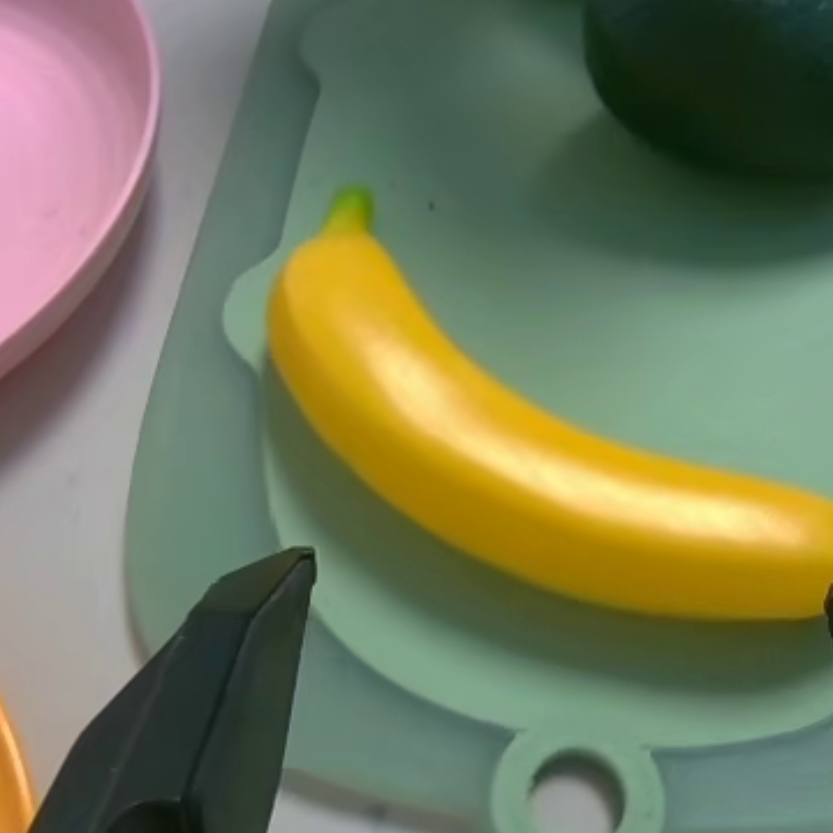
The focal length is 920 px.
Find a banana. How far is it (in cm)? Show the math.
Location: (612, 524)
Edges: (275, 282), (791, 617)
Span in the image = sqrt((791 - 275)**2 + (617 - 282)**2) = 615 px
Real span ~ 13.4 cm
Depth = focal length * real span / span in the image = 920 * 13.4 / 615 = 20.0 cm
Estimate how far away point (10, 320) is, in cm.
22.8
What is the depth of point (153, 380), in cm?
22.9
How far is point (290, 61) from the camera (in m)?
0.27
